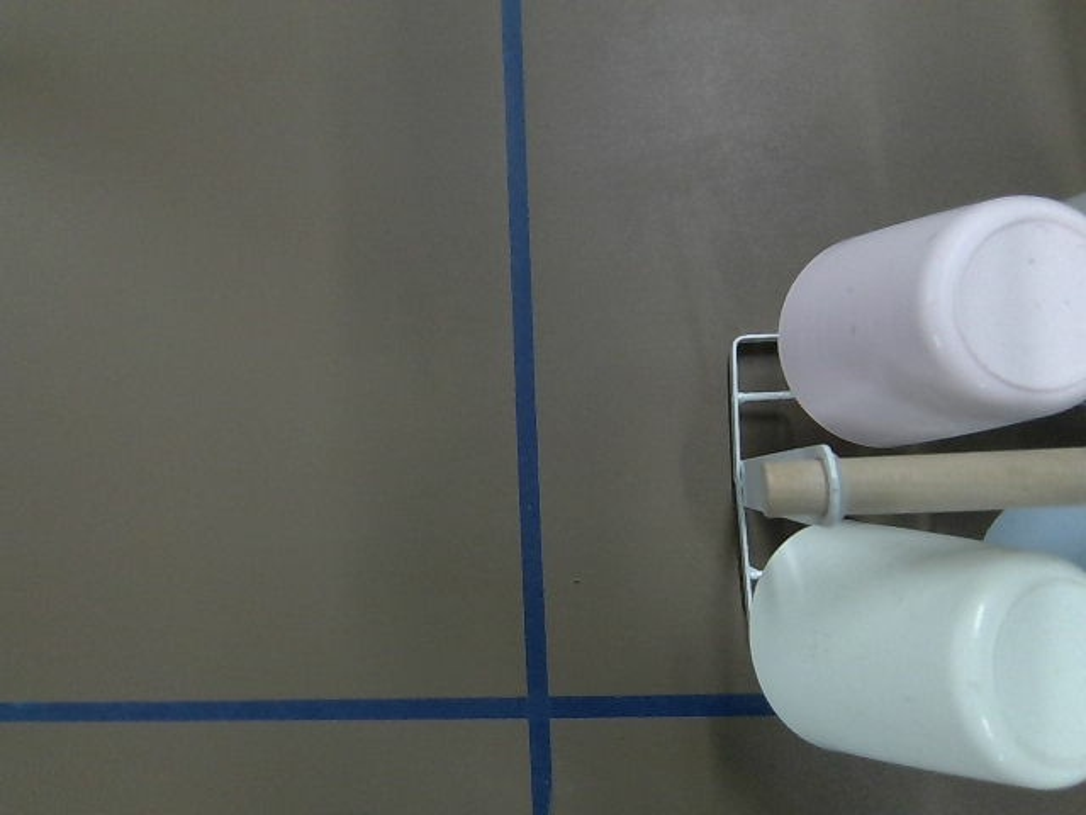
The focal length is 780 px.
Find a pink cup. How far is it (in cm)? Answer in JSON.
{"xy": [951, 325], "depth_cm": 19.9}
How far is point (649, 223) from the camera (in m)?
0.373
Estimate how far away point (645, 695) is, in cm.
35.6
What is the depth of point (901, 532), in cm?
24.0
